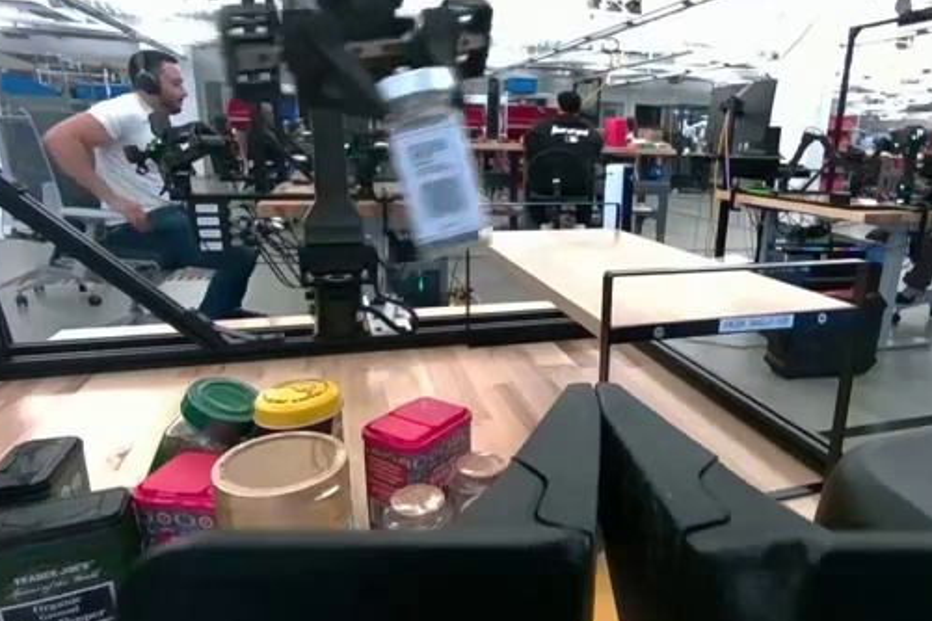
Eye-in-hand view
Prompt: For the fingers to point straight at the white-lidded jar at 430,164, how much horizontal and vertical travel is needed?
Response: 75 mm left; 11 mm up.

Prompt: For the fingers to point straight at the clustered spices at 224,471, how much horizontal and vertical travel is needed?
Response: 154 mm left; 111 mm down.

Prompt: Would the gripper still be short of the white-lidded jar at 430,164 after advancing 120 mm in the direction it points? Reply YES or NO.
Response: YES.

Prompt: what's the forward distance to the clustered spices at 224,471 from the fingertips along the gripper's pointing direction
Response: ~137 mm.

